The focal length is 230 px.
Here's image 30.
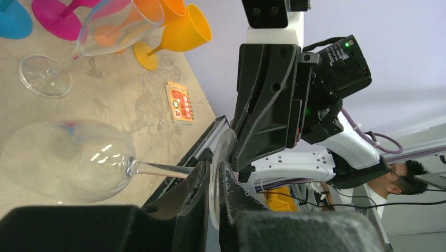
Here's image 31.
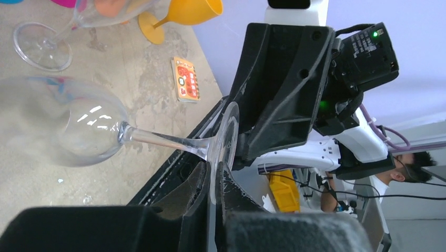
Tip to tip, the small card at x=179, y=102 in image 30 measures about 113 millimetres.
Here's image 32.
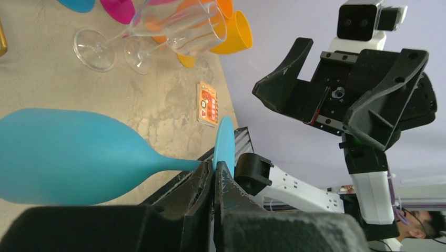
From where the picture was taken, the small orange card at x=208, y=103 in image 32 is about 610 millimetres away.
